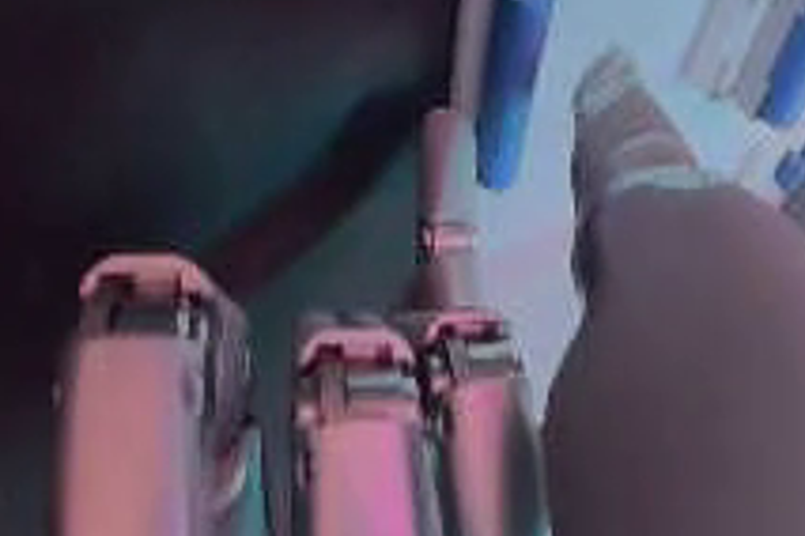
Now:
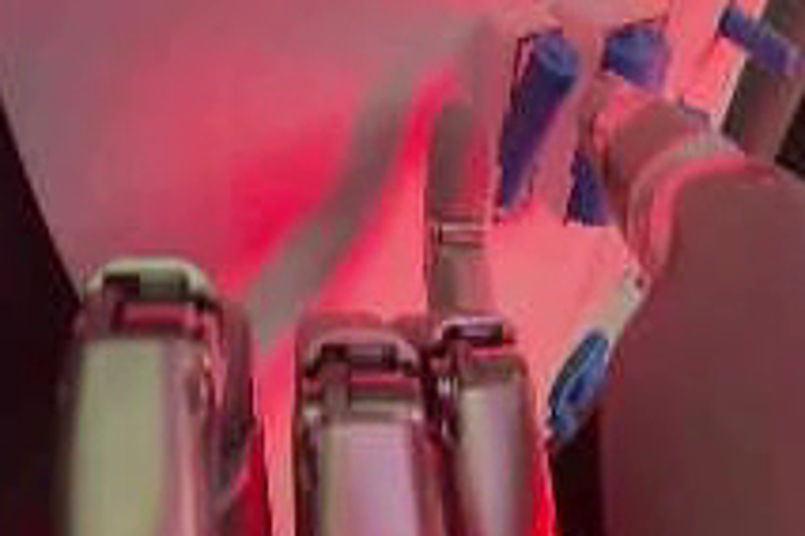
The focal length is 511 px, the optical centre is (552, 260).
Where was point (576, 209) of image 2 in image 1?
[766, 108]
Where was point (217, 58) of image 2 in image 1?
out of view
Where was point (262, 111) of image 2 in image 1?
out of view
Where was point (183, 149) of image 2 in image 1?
out of view
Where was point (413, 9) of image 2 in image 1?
out of view
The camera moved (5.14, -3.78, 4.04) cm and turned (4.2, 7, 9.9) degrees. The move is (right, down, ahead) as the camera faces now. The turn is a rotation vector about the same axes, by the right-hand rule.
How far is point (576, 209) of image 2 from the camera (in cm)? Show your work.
Same point in image 1: (766, 108)
Lens distortion: too large to triangulate
Depth by eye ≈ 19.1 cm
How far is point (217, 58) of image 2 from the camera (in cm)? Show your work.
Same point in image 1: out of view, so can't triangulate
Depth by eye ≈ 8.3 cm
